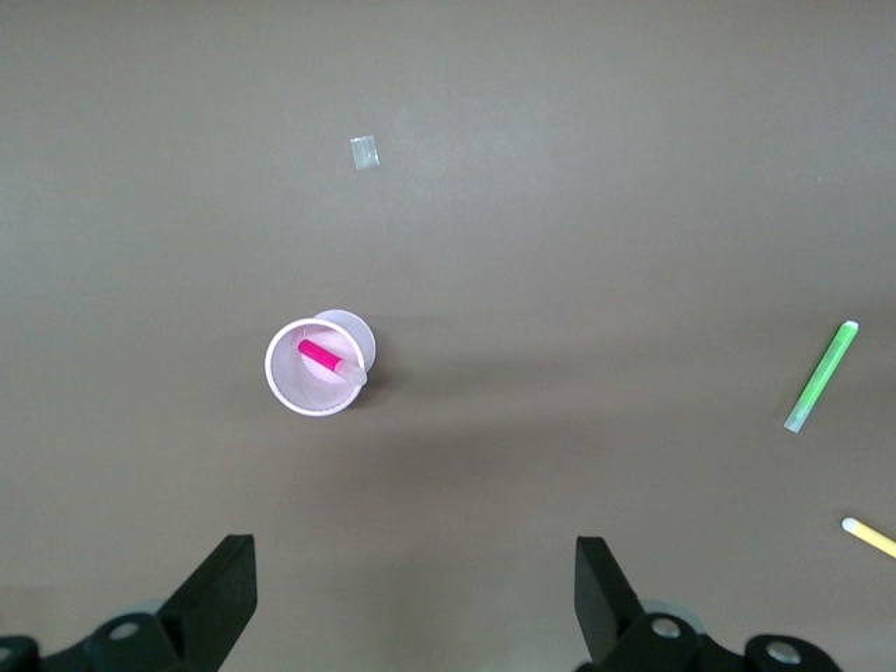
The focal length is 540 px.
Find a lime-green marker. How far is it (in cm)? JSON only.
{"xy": [847, 329], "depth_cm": 56.5}
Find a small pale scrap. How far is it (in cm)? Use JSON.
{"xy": [366, 154], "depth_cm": 54.9}
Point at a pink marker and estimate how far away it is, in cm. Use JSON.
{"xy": [350, 371], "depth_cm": 48.3}
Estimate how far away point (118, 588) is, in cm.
64.2
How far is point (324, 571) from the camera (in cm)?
63.5
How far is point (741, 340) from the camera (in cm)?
58.0
